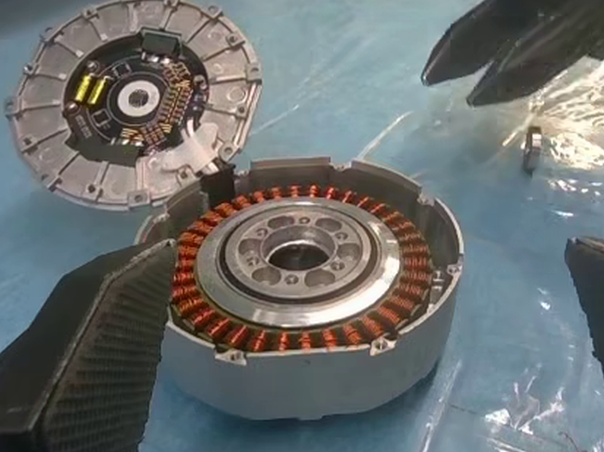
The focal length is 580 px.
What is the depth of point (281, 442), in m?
0.148
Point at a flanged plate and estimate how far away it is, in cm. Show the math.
Pixel: (136, 100)
Edges: (26, 161), (243, 35)
Span in the image = √((243 - 26)² + (161 - 35)²) = 251 px
True span ≈ 9.1 cm
Distance from the camera = focal length · true span / span in the image = 580 · 9.1 / 251 = 21.0 cm
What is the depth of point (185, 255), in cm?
17.2
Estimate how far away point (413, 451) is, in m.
0.146
